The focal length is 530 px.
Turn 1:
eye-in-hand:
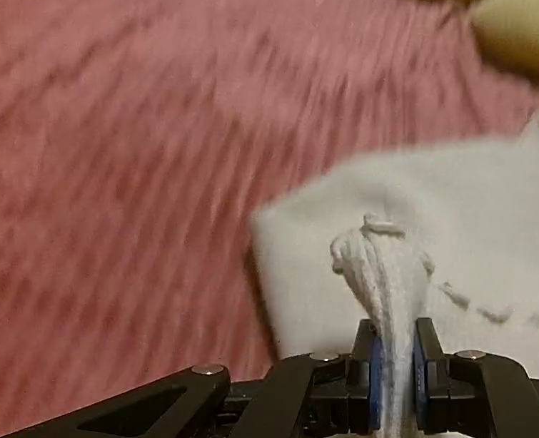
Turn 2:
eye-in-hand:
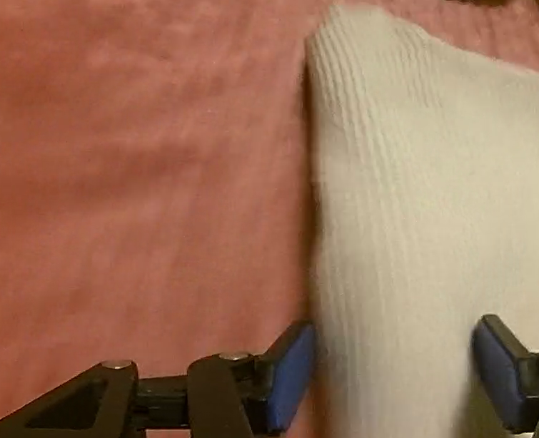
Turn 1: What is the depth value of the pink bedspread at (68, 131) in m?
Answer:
0.339 m
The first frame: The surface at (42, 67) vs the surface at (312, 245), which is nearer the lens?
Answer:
The surface at (312, 245)
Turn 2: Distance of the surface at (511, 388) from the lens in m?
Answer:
0.108 m
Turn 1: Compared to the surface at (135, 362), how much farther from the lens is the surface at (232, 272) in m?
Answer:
0.035 m
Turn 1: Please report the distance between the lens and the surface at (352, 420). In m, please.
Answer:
0.101 m
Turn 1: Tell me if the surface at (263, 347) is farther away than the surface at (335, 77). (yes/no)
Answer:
No
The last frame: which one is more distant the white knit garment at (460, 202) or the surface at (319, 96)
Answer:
The surface at (319, 96)
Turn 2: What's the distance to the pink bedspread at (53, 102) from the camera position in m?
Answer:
0.259 m
